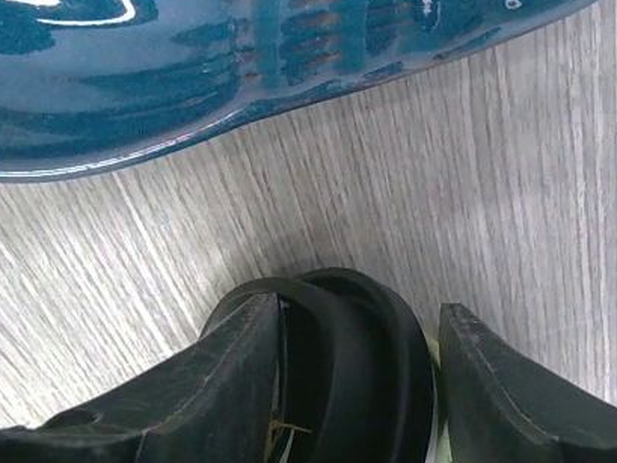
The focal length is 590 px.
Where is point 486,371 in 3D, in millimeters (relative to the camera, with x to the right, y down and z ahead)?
(29, 23, 92)

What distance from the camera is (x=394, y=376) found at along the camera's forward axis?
0.448 ft

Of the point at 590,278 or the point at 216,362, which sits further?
the point at 590,278

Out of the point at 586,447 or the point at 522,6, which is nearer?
the point at 586,447

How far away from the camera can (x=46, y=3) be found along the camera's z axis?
4.97 inches

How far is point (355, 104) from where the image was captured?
6.27 inches

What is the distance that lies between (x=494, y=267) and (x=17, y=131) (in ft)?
0.459

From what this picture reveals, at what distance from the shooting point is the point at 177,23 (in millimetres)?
126

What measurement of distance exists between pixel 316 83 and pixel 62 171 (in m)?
0.056

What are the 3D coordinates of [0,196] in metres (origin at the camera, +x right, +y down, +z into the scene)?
(-0.080, -0.009, 0.163)

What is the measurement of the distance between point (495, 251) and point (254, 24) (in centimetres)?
10.7

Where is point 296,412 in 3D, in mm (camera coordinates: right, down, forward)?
(-3, 41, 132)

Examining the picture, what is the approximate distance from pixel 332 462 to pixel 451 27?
95mm

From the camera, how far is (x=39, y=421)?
0.664 feet

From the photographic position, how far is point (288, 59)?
125 millimetres

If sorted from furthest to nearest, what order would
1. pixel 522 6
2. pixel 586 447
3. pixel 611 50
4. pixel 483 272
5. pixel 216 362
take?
pixel 483 272 > pixel 611 50 > pixel 522 6 > pixel 216 362 > pixel 586 447

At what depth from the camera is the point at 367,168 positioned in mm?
168

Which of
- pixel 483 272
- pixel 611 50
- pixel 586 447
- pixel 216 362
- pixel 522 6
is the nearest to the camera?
pixel 586 447

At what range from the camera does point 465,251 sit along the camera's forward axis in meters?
0.186

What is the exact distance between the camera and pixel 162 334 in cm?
19.0

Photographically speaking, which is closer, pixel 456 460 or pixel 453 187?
pixel 456 460

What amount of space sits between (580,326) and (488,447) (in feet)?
0.464

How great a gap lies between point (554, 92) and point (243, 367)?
11.7 centimetres
